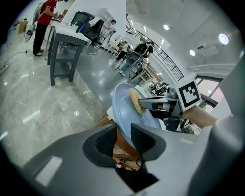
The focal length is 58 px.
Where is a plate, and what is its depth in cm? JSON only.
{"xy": [124, 111], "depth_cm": 14.0}
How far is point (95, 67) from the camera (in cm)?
113.4
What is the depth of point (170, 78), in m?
4.334
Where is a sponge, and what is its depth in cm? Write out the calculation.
Position in the image: (135, 100)
Edge pixels: (131, 88), (142, 113)
Size in pixels = √((142 − 131)² + (113 − 88)²) = 27 px
Physical size ≈ 9.6 cm
Depth = focal length × physical size / size in pixels = 58 × 9.6 / 27 = 20.6 cm
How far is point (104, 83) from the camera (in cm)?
99.3
